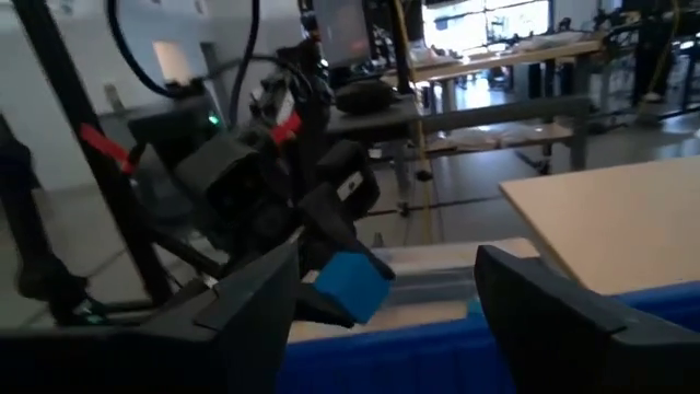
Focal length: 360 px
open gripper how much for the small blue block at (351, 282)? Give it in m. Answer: Roughly 0.039 m.
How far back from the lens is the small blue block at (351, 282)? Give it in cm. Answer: Roughly 20.6 cm.
